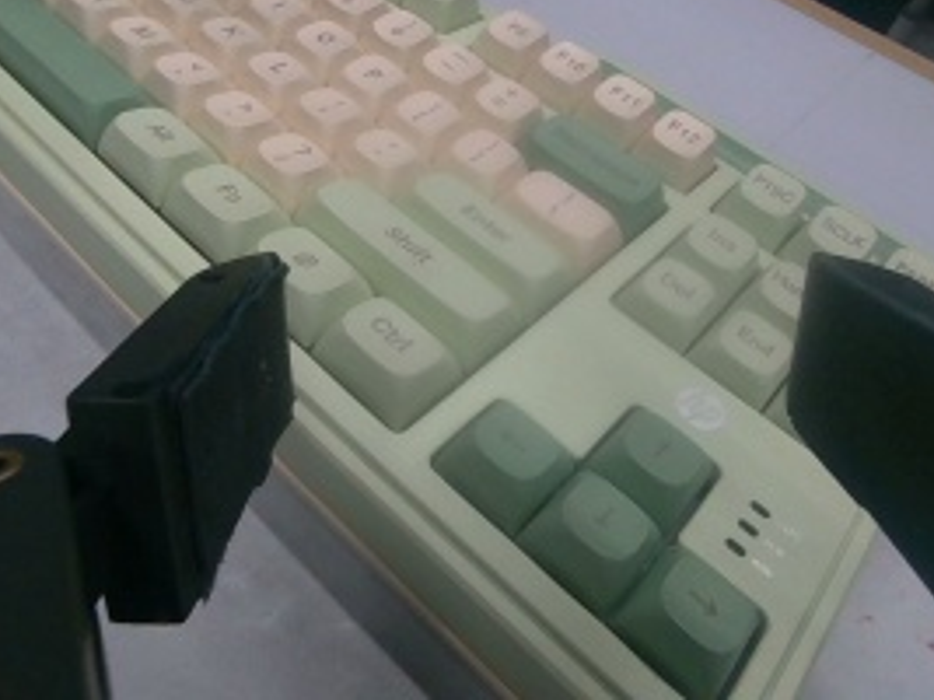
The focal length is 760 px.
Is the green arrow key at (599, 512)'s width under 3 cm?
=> Yes.
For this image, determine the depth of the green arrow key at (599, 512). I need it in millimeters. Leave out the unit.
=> 122
